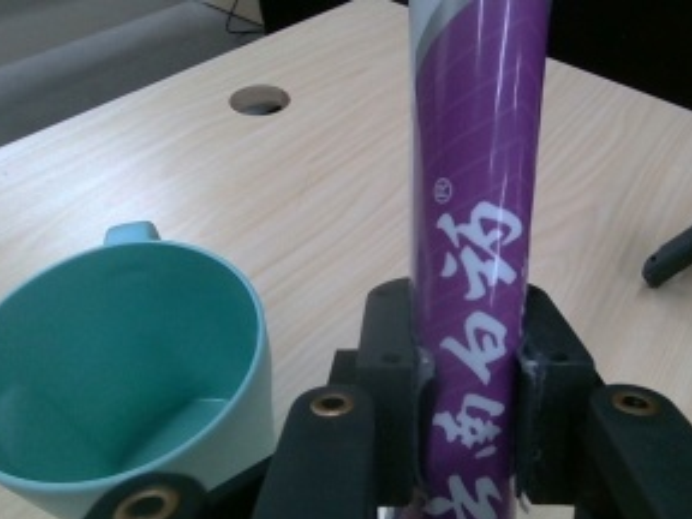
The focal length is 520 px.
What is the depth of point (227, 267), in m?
0.171
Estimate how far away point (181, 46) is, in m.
1.773
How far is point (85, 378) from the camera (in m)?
0.193
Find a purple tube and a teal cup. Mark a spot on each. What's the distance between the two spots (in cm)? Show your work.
Purple tube: at (476, 37), depth: about 7.5 cm
Teal cup: at (109, 383), depth: about 20.5 cm
Gap across the image: about 14.6 cm
Depth gap = 20.5 - 7.5 = 13.0 cm
Straight-line distance = sqrt(gap across the image^2 + depth gap^2) = sqrt(14.6^2 + 13.0^2) = 19.5 cm
